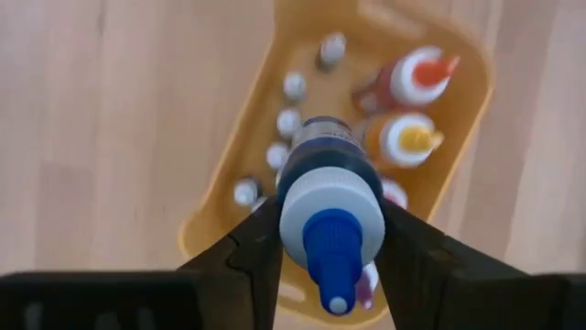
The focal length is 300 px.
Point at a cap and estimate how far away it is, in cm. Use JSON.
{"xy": [332, 232], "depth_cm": 7.3}
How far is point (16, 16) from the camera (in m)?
0.238
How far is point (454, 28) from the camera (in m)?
0.177
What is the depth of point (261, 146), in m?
0.254
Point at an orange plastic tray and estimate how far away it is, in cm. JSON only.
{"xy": [385, 30], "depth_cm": 20.3}
